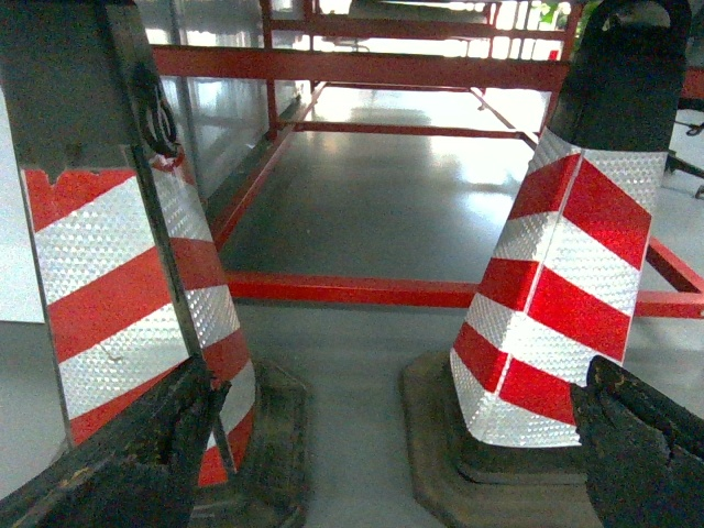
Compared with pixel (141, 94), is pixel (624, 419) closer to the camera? Yep.
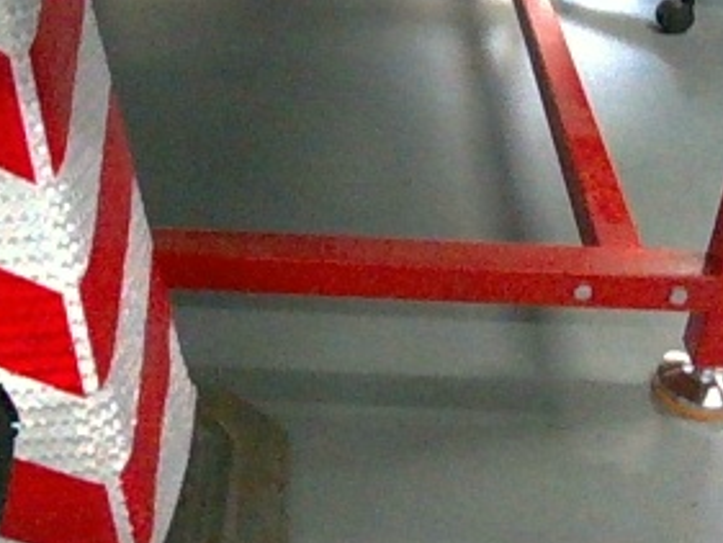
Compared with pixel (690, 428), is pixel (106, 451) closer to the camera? Yep.
